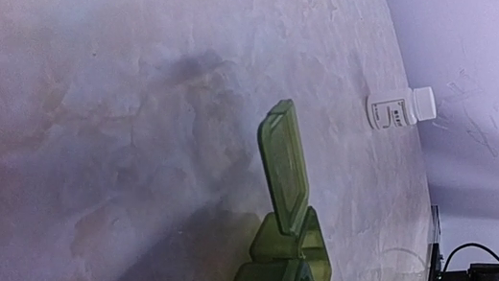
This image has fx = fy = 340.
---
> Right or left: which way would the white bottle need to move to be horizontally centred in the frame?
Left.
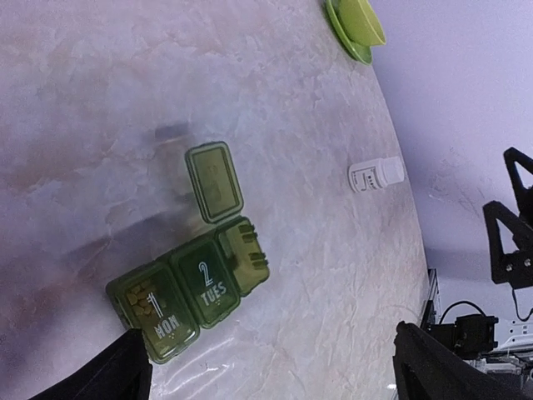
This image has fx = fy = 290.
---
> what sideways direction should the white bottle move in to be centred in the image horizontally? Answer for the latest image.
Left.
